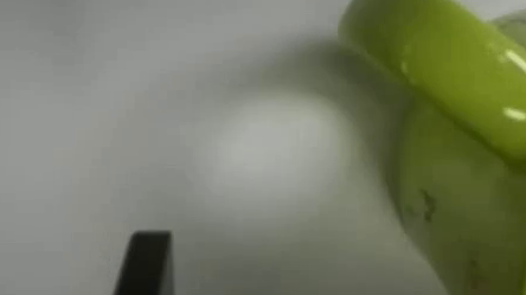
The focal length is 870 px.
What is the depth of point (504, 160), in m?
0.16
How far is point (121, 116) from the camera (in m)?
0.23
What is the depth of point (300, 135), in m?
0.23
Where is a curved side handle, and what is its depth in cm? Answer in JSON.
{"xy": [466, 69], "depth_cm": 15.1}
